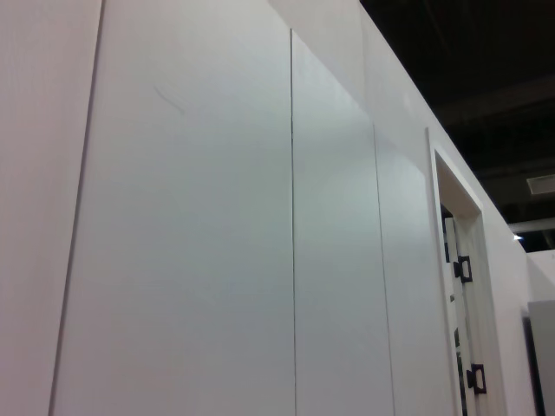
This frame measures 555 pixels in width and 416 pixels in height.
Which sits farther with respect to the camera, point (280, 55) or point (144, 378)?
point (280, 55)

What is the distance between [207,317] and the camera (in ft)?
1.95

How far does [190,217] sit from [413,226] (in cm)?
91.5

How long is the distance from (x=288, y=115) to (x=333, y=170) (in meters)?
0.17

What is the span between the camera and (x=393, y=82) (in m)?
1.50

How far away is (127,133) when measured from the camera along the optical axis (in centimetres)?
53.5

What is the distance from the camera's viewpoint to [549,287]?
3225mm

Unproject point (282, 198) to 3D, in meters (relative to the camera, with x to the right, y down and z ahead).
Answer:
(0.016, -0.017, 0.793)

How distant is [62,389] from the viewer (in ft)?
1.38

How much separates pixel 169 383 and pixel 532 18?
13.198 ft

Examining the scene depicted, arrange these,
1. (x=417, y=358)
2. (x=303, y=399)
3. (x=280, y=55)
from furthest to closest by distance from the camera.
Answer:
(x=417, y=358) → (x=280, y=55) → (x=303, y=399)

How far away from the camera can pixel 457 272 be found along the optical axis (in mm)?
2263

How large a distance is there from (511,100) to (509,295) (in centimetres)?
252.1

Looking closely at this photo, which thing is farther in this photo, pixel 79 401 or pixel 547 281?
pixel 547 281

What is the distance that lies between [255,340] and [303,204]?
265 mm

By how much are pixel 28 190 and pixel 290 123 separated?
1.669 ft

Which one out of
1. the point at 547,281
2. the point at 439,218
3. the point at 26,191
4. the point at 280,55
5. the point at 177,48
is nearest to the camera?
the point at 26,191

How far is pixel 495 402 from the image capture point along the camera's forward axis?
6.856ft

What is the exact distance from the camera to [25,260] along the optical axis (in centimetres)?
41.3

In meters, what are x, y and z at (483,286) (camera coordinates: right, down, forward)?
(0.873, 0.315, 2.198)

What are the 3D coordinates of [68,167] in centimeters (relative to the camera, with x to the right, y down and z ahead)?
(-17.7, -3.7, 46.3)

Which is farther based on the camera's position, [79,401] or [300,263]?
[300,263]

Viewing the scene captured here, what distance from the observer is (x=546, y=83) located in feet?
13.89
